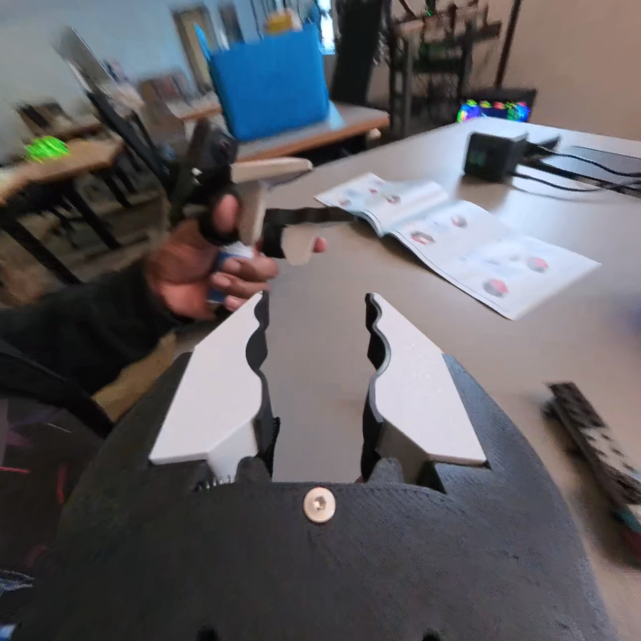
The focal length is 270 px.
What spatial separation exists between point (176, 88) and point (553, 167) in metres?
6.53

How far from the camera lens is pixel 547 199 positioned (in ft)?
1.21

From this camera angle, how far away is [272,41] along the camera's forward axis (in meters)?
0.89

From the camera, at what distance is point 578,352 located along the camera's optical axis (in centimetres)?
21.2

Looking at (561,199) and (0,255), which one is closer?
(561,199)

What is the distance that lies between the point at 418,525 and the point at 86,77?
4.43 m

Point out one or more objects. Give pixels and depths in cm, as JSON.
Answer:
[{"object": "booklet", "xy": [468, 236], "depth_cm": 32.8}]

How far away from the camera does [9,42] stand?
3.67 metres

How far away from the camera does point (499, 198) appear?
1.272 feet

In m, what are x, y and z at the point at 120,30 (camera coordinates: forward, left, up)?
(4.166, 3.105, 4.491)

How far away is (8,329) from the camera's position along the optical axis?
9.76 inches

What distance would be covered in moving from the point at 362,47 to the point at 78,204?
226.1 centimetres

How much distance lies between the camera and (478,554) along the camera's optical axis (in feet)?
0.15

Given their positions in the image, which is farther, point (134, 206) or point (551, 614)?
point (134, 206)

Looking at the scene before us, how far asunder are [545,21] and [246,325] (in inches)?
134.50

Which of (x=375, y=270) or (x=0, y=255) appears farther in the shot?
(x=0, y=255)

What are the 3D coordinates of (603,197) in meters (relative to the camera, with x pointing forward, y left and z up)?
(0.348, -0.366, 0.159)

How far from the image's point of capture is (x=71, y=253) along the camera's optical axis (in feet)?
8.15
